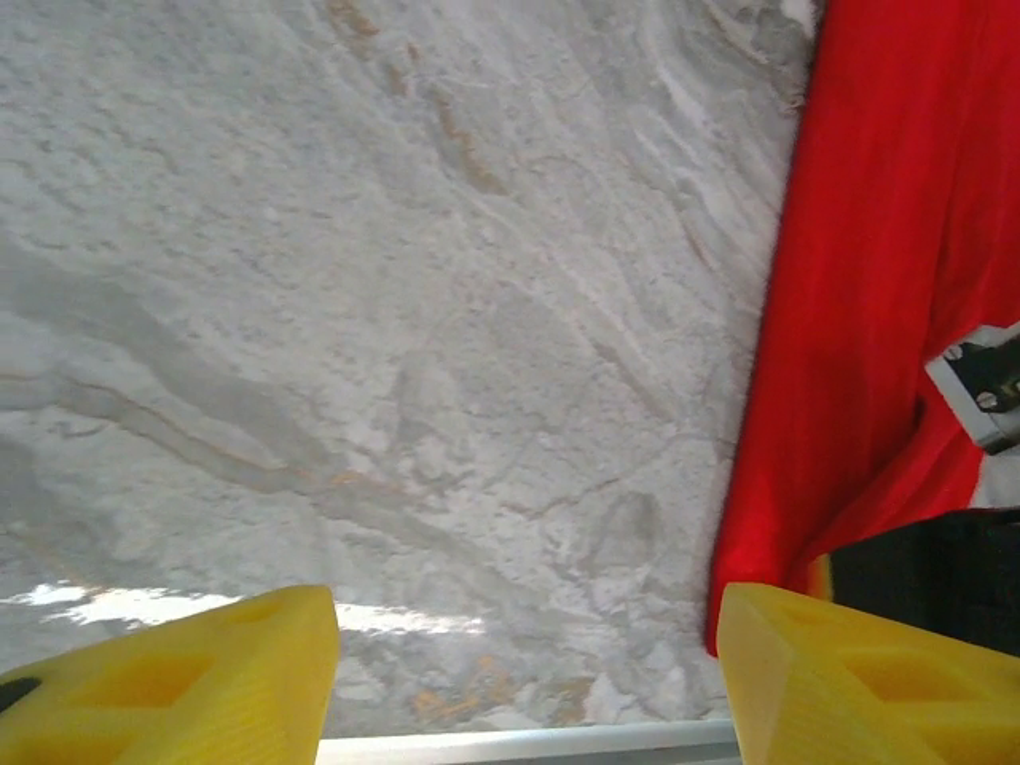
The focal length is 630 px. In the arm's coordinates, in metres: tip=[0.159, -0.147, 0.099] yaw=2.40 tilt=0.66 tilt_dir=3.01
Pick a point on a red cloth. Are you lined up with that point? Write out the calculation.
Red cloth: at (898, 255)
Where the gripper would land if lowered straight down: (345, 487)
Error right in the picture ~ 0.258 m
Error up in the picture ~ 0.076 m
Picture right, in the arm's axes = (cos(yaw), sin(yaw)) = (cos(2.40), sin(2.40)) = (-0.737, 0.675)
Picture up, in the arm's axes = (-sin(yaw), cos(yaw)) = (-0.675, -0.737)
Move = error right * picture right + error up * picture up = 0.258 * (-0.737, 0.675) + 0.076 * (-0.675, -0.737) = (-0.241, 0.118) m
Target = tip + move = (0.159, -0.147) + (-0.241, 0.118) = (-0.082, -0.029) m
Distance to move = sqrt((-0.241)**2 + 0.118**2) = 0.268 m
Lined up (within 0.02 m)? 0.268 >= 0.02, so no
